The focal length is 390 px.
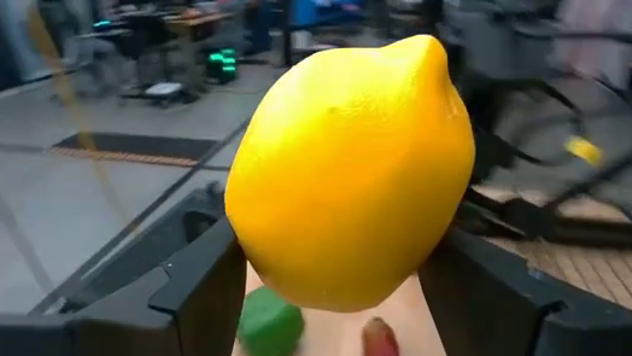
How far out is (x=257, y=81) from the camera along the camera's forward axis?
16.021 feet

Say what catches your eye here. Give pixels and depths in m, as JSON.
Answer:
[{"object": "glossy yellow plastic lemon", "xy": [346, 175], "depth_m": 0.078}]

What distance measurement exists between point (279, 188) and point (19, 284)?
7.539 ft

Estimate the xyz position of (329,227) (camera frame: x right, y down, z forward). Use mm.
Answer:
(3, 10, 81)

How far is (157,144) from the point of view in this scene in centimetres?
336.9

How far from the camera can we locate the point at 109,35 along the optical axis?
425.0 cm

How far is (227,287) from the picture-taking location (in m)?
0.080

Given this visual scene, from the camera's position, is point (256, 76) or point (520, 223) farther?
point (256, 76)

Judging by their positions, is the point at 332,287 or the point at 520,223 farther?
the point at 520,223

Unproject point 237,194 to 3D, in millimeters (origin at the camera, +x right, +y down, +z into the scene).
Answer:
(-18, 4, 90)

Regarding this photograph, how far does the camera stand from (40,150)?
3271 millimetres

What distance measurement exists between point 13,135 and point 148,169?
1767 millimetres

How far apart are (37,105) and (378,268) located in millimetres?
5554

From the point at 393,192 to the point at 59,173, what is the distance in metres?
3.415

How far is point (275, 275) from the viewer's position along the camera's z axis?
3.54 inches

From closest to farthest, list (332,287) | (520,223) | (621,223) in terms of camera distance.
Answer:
(332,287) < (520,223) < (621,223)

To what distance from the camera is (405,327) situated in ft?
1.732

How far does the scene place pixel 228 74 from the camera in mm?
4716
